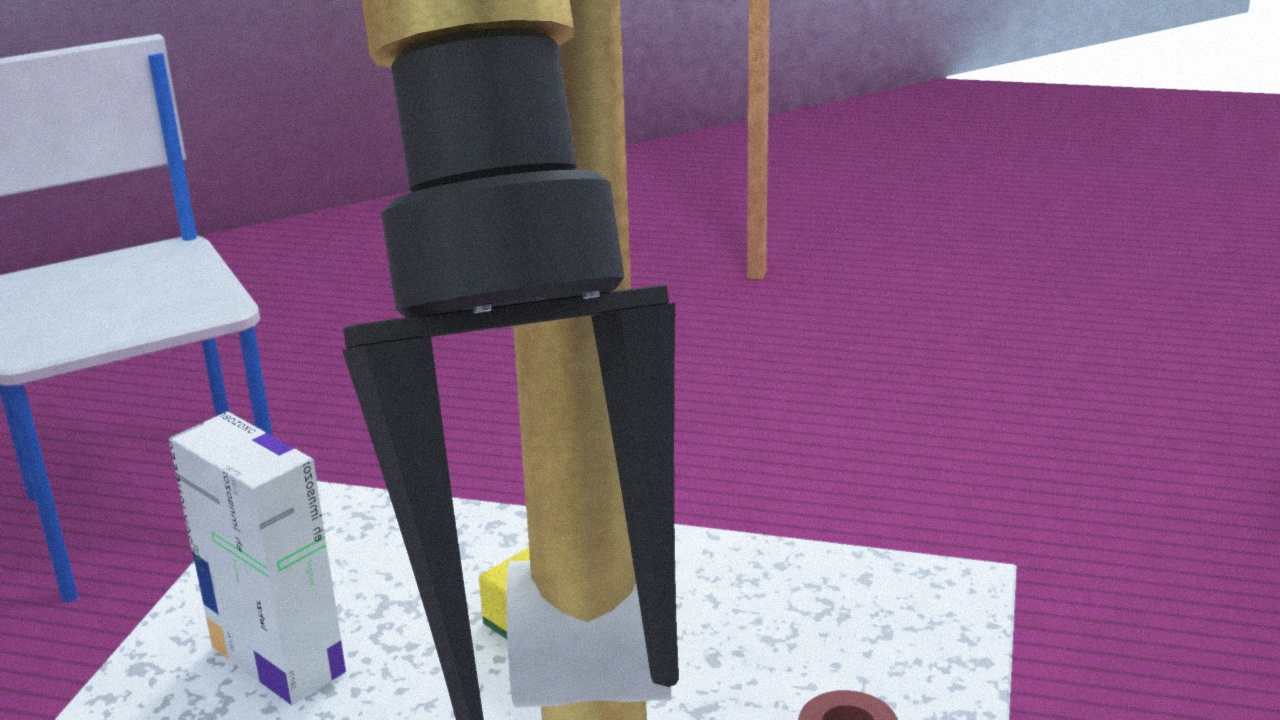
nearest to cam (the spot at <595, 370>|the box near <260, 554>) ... the spot at <595, 370>
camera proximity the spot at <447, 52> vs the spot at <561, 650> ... the spot at <447, 52>
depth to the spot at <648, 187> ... 425.0 centimetres
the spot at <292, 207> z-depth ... 412.2 centimetres
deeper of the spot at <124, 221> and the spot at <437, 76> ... the spot at <124, 221>
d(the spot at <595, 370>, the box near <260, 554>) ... 29.6 centimetres
